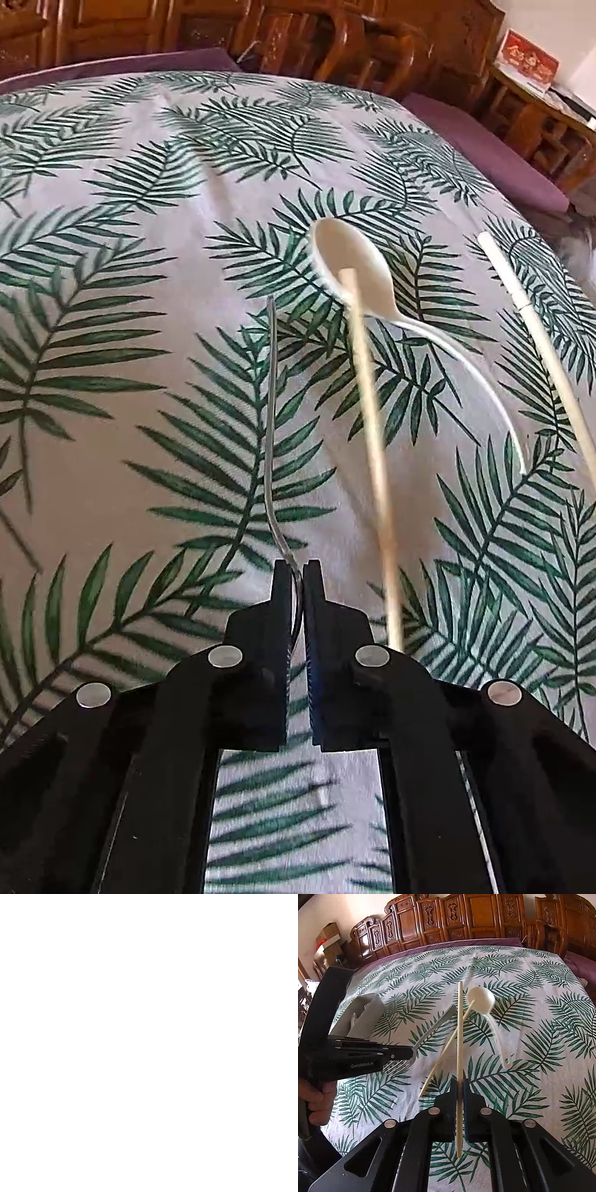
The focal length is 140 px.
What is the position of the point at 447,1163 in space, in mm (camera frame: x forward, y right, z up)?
(130, -3, -152)

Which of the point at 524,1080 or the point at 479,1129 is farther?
the point at 524,1080

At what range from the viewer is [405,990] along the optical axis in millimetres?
384

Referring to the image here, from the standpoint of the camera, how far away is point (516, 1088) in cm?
16.6

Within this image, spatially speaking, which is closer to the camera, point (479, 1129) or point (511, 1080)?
point (479, 1129)

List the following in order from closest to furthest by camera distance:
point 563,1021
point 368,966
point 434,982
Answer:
point 563,1021 < point 434,982 < point 368,966

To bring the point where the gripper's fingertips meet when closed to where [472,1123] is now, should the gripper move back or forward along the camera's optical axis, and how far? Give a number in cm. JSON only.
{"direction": "back", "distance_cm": 5.7}

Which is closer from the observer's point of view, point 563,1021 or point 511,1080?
point 511,1080

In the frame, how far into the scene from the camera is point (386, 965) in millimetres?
636

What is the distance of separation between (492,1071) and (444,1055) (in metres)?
0.078

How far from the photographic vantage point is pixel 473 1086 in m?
0.185

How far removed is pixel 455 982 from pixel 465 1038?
0.600 feet

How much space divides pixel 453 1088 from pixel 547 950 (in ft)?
2.507

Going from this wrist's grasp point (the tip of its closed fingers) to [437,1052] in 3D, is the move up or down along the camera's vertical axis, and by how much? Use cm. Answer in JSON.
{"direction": "up", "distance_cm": 2.7}

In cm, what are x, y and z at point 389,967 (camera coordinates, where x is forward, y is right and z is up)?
(58.8, -28.9, 37.1)

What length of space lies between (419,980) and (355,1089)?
0.340m

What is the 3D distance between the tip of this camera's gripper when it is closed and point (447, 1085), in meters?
0.071

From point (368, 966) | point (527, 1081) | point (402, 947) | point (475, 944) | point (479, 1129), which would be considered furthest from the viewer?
point (368, 966)

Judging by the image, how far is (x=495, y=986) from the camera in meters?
0.298

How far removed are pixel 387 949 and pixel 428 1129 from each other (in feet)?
5.702

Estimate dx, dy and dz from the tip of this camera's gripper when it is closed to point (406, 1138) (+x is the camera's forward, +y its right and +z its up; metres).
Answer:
(-0.061, -0.037, -0.013)

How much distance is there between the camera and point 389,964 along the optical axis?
24.67 inches

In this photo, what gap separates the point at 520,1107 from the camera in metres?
0.151

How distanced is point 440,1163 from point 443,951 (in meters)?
0.682

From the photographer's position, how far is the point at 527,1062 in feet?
0.598

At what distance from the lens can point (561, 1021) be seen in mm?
203

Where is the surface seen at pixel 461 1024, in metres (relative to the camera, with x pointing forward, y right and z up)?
(0.146, 0.015, 0.019)
